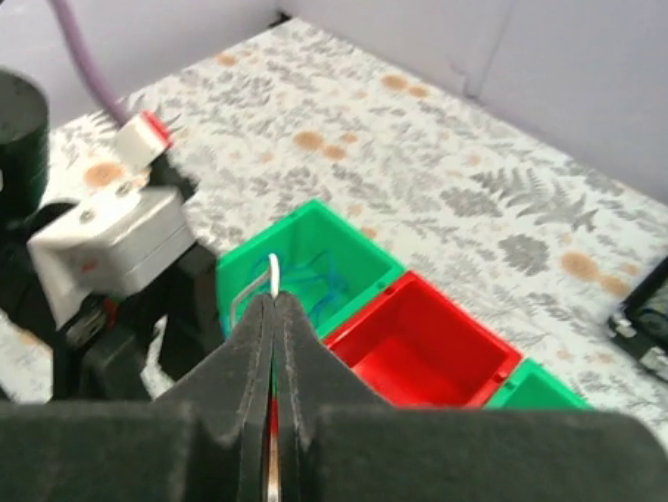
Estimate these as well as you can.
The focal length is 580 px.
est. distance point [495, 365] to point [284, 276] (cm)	22.1
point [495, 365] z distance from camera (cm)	49.9
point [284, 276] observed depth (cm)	59.8
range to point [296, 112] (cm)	80.0
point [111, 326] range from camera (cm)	24.7
